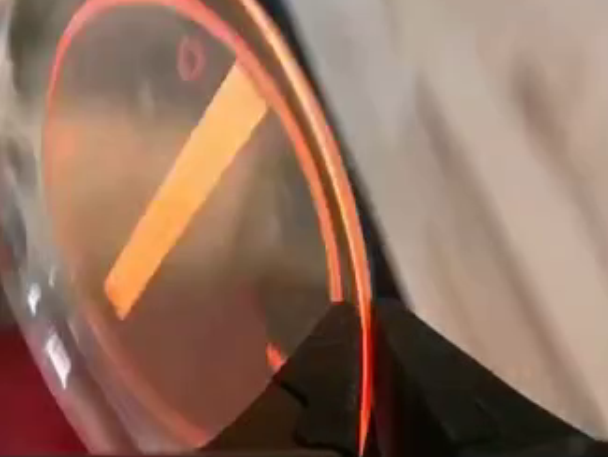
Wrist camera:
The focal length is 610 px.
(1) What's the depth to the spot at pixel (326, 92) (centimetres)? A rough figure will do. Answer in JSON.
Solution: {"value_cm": 46}
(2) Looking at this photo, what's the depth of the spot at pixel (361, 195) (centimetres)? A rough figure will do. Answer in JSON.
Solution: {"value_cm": 41}
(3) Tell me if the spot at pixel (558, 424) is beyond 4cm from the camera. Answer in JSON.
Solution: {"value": true}
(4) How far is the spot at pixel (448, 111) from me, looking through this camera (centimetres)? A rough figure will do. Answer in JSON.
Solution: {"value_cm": 32}
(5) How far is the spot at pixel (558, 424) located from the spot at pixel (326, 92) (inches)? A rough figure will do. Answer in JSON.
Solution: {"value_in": 16}
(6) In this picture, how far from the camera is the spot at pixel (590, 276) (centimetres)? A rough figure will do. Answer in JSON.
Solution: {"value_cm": 23}
